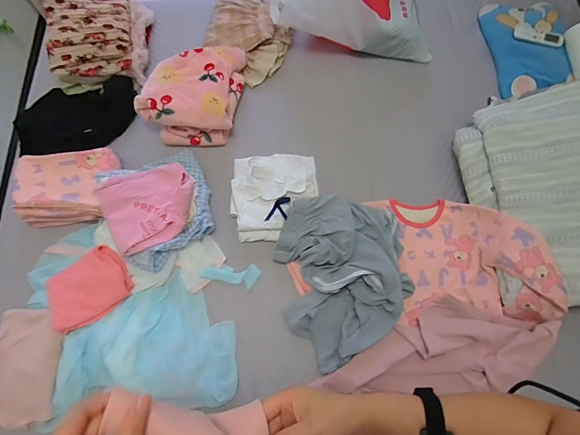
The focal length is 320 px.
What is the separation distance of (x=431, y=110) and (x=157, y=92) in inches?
33.86

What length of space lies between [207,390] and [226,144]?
678mm

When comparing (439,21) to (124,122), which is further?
(439,21)

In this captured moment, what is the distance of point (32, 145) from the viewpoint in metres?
0.971

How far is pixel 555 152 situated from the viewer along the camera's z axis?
0.810m

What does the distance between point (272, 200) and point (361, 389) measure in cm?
51.8

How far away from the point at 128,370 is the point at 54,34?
3.256ft

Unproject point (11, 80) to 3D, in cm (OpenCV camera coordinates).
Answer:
(-137.7, -68.0, 159.9)

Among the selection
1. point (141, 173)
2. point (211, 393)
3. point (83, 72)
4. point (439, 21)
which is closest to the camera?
point (211, 393)

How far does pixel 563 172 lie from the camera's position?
2.642 ft

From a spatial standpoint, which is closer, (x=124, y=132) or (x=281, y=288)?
(x=281, y=288)

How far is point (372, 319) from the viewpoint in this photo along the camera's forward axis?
2.663 ft

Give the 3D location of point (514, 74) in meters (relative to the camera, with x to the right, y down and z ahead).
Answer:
(0.738, -0.472, 1.064)

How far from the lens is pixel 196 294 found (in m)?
0.867

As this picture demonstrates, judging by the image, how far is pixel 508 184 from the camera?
0.838 m

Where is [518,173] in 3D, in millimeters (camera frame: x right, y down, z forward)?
(589, -114, 832)

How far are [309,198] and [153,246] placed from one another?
0.428 m

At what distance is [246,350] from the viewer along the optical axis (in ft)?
2.676

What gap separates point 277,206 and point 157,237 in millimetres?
325

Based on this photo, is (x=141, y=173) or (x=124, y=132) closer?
(x=141, y=173)

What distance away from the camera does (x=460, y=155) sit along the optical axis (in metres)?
0.924

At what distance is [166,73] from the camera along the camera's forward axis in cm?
94.2

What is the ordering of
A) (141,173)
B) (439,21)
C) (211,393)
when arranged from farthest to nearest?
(439,21)
(141,173)
(211,393)
